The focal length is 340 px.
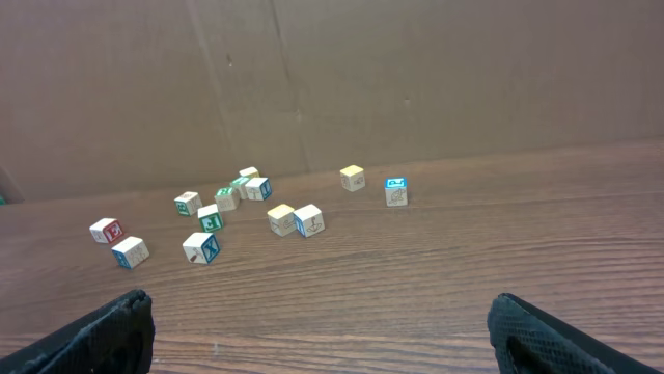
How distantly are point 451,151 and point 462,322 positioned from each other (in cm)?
37.0

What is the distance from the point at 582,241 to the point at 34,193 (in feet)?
3.70

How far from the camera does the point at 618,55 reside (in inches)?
19.44

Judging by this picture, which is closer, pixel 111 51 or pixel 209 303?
pixel 209 303

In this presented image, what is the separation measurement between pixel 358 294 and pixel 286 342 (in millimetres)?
85

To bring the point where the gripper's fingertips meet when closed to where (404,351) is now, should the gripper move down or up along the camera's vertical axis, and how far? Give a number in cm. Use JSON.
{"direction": "down", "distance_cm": 10.4}

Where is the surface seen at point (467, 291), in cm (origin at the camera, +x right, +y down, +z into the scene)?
(13.4, 10.2, 32.4)

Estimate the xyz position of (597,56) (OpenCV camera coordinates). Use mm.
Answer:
(401, -193, 499)

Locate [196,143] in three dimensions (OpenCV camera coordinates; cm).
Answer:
(-26.7, -8.4, 67.8)

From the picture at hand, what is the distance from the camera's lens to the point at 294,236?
465 mm

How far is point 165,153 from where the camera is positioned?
2.311 ft

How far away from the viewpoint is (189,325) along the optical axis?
1.145ft

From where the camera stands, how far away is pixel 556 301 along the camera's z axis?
0.29 metres

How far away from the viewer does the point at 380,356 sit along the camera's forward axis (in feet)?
0.92

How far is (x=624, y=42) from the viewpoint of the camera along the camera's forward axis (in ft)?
1.59

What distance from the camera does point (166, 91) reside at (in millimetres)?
637

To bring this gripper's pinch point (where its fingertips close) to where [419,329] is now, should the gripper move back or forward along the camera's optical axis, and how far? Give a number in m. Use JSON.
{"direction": "forward", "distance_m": 0.201}

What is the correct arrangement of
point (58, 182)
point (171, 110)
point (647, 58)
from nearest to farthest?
point (647, 58) → point (171, 110) → point (58, 182)

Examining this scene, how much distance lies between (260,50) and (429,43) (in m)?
0.28

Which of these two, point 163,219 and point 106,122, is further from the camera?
point 106,122

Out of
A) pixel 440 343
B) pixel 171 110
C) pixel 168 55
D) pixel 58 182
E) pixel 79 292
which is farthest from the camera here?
pixel 58 182

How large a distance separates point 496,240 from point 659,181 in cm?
24.5

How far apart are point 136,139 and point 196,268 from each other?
406 mm

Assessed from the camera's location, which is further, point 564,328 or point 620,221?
point 620,221

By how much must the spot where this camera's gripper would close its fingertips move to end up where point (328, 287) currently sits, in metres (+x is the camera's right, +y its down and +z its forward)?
(0.000, 0.075, 0.269)

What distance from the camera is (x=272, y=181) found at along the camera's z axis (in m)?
0.65

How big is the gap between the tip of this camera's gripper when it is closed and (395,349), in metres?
0.22
